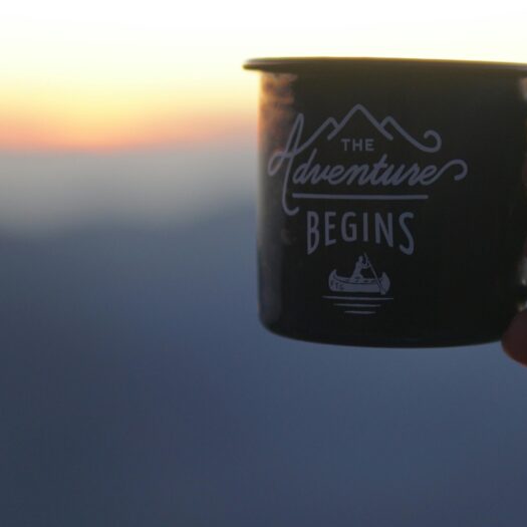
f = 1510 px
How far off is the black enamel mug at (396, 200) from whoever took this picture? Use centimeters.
42.8 cm.

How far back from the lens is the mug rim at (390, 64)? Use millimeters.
424 mm.

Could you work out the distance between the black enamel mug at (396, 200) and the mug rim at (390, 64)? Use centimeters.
3.8 cm.

